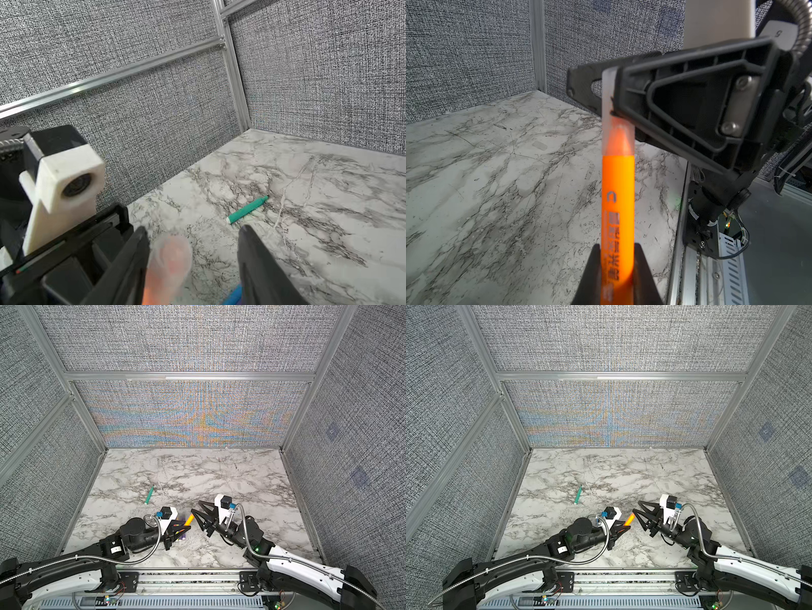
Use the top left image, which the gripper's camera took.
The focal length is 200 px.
From the end effector fingertips to the green pen located at (248, 209) it is 42.3 centimeters.
